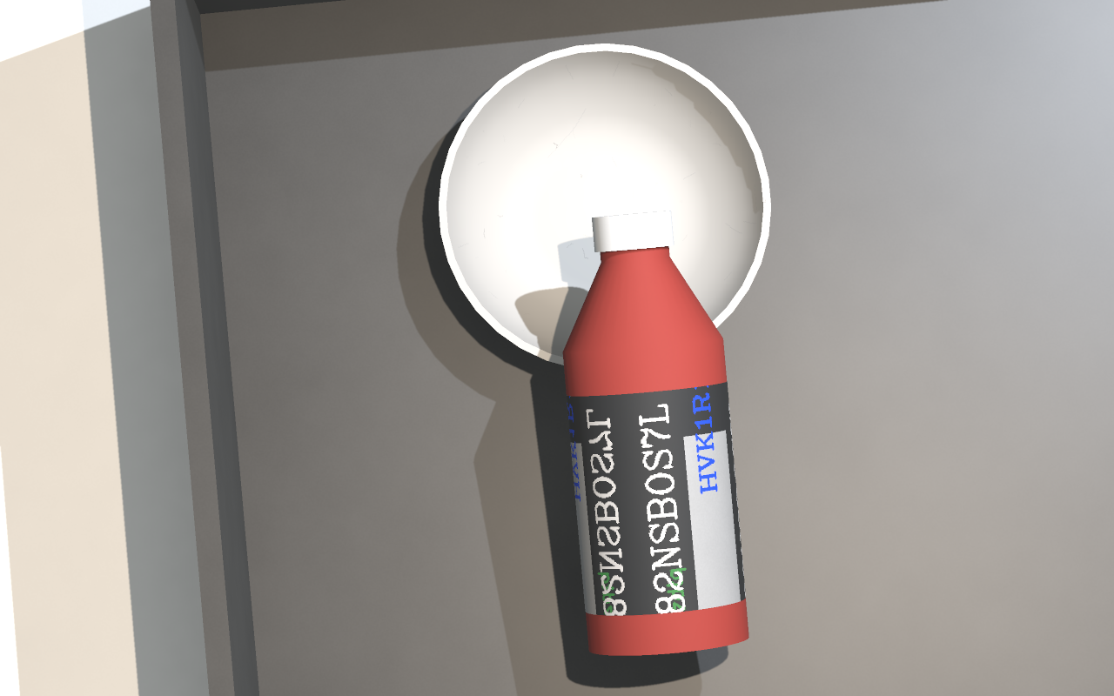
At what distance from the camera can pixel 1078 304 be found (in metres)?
1.47

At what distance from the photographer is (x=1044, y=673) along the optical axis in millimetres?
1453

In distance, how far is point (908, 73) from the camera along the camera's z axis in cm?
148.6

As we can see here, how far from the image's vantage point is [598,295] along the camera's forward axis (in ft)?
4.57

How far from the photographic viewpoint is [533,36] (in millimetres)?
1489

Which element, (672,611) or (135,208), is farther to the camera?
(135,208)

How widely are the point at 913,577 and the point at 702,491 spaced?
120 mm

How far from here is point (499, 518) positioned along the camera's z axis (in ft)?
4.80

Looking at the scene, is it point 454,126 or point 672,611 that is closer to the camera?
point 672,611

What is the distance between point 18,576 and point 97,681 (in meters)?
0.05

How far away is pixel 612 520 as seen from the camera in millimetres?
1383

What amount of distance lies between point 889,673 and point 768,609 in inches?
2.10

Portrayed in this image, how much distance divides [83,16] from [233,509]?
0.22 metres

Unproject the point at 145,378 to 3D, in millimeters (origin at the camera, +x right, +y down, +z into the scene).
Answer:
(-162, 12, 1473)

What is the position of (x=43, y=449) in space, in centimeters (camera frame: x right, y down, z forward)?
(-20.2, 4.0, 146.9)

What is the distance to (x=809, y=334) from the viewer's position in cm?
147.2
